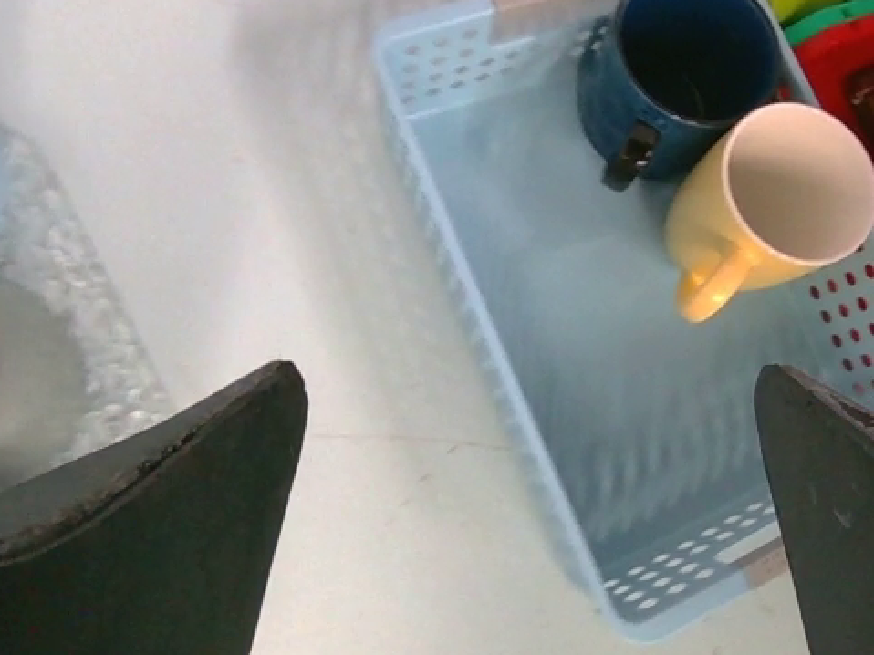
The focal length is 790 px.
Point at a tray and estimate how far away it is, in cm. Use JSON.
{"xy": [624, 385], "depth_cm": 43.2}
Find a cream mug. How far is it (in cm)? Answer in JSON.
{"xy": [774, 205], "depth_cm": 40.8}
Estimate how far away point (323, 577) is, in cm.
37.5
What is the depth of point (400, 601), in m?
0.381
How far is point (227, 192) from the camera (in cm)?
40.4
